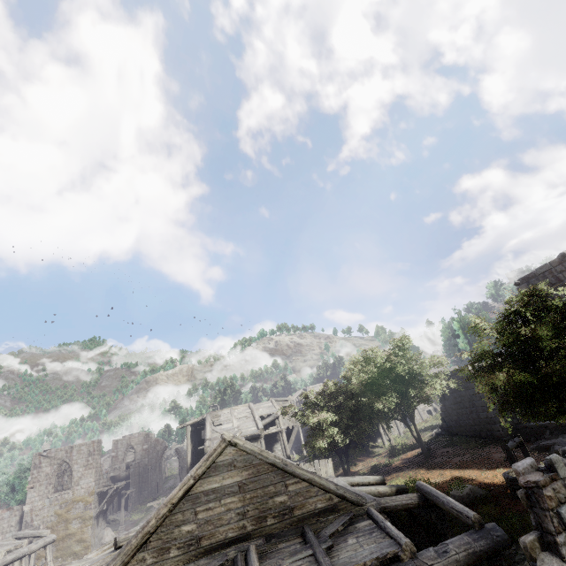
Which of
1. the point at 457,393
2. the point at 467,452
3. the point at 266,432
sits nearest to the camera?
the point at 467,452

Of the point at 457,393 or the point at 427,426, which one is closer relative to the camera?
the point at 457,393

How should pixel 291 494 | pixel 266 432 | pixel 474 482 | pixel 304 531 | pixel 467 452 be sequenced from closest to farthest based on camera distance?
pixel 304 531 → pixel 291 494 → pixel 474 482 → pixel 467 452 → pixel 266 432

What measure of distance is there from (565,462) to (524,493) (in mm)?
1432

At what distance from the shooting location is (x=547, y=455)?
1539 cm

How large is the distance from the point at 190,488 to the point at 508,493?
1391 centimetres

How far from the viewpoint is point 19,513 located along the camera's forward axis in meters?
29.0

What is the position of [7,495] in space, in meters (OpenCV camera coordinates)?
(-31.76, 24.52, 32.62)

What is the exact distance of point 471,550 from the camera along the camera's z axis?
25.3 ft

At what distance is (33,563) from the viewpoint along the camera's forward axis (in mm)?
25656

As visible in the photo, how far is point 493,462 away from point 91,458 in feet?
125

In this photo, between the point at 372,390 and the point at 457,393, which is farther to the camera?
the point at 457,393

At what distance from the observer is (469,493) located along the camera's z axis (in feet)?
42.9

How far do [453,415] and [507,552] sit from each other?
15.4 metres

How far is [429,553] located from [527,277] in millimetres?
16537

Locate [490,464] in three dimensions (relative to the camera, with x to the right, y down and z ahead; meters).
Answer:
(11.67, 10.23, 15.93)

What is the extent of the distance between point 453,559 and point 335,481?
6641mm

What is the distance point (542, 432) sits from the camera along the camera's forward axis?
723 inches

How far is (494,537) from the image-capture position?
802 centimetres

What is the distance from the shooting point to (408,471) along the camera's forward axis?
61.5 feet

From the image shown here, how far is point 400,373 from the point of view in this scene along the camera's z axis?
20547 mm

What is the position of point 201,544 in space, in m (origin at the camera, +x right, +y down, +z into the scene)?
(-2.53, 8.09, 8.76)
